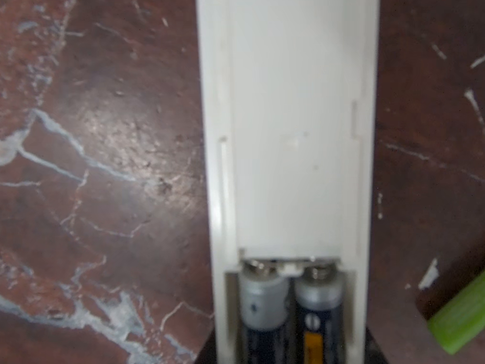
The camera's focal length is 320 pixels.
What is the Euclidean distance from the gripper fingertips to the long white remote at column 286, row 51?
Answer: 0.076 meters
